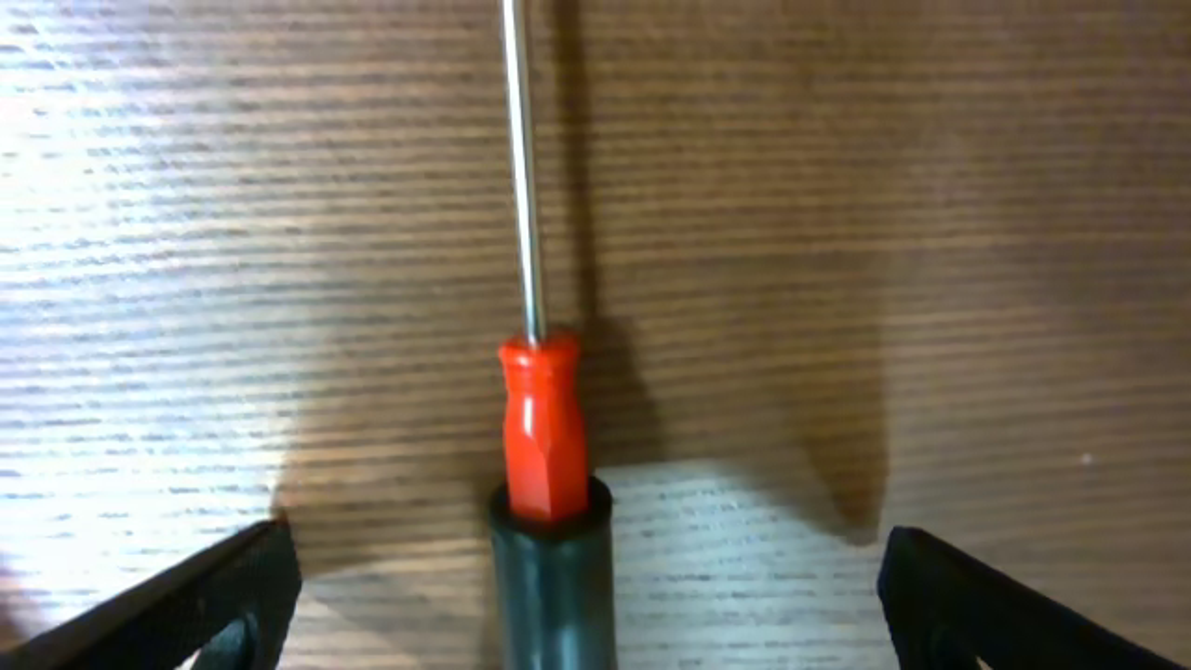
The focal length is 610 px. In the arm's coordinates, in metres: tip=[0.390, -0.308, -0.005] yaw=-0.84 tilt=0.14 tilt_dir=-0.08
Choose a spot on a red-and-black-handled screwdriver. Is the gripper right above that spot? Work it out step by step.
Red-and-black-handled screwdriver: at (542, 447)
Spot straight below the gripper: (588, 554)
Gap right in the image ≈ -0.006 m
Gap up in the image ≈ 0.024 m
Image right, in the arm's axes = (cos(yaw), sin(yaw)) = (cos(-0.84), sin(-0.84)) = (0.667, -0.745)
Image up, in the arm's axes = (-sin(yaw), cos(yaw)) = (0.745, 0.667)
Move = gap right × image right + gap up × image up = -0.006 × (0.667, -0.745) + 0.024 × (0.745, 0.667) = (0.014, 0.020) m
Target = tip + move = (0.390, -0.308) + (0.014, 0.020) = (0.404, -0.288) m
Length of the move = √(0.014² + 0.020²) = 0.024 m
Lined up (within 0.02 m)? 0.024 ≥ 0.02, so no
